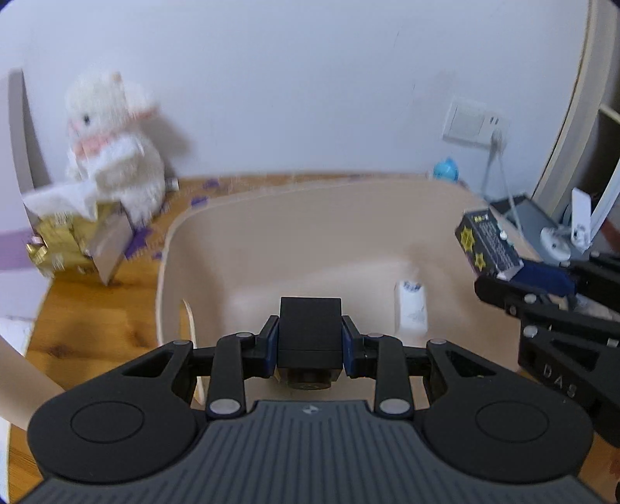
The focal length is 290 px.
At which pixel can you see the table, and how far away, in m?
[89, 318], 0.258 m

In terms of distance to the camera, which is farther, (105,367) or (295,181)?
(295,181)

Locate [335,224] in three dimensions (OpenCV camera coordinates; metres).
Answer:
(0.025, -0.028, 0.285)

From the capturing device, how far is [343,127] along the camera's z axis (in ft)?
1.52

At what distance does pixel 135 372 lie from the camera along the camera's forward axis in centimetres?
7.2

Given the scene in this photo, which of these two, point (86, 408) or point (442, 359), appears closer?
point (86, 408)

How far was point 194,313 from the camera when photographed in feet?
0.71

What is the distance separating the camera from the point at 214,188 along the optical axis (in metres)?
0.46

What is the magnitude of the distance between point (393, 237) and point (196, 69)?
0.37 metres

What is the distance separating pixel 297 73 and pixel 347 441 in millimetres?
459

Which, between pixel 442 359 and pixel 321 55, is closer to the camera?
pixel 442 359

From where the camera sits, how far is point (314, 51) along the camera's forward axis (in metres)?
0.36

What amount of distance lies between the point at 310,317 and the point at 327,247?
0.546 ft

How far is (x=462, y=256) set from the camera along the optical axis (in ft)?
0.99

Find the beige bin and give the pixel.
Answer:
[271,216]

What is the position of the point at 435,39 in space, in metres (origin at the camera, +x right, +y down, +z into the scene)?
(0.210, -0.359, 0.354)

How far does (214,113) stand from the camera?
405 millimetres

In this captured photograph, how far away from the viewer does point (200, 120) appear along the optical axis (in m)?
0.41

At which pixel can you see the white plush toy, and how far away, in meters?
[112, 139], 0.295 meters

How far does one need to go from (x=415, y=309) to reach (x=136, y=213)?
380 mm

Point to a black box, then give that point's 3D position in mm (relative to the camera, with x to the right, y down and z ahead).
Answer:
[310, 329], at (0, 37, 136)
